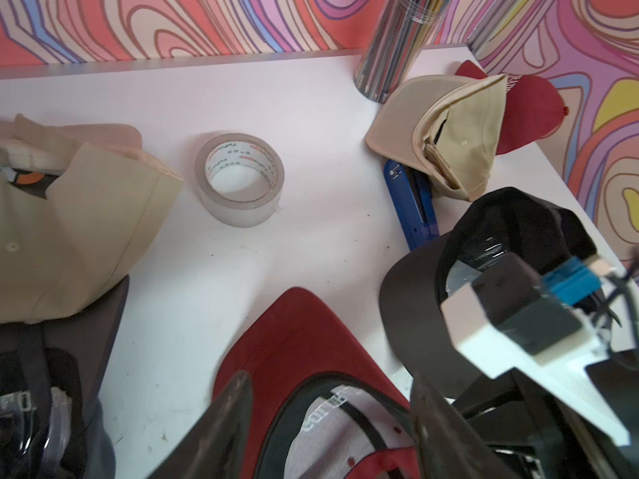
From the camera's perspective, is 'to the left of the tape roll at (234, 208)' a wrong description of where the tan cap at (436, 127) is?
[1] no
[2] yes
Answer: 2
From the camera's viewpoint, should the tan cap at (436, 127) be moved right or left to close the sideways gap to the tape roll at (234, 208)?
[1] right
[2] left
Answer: 2
